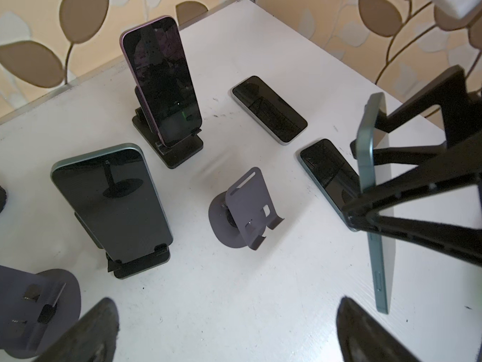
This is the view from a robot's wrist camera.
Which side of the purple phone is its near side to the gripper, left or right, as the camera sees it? right
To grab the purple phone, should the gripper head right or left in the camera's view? left
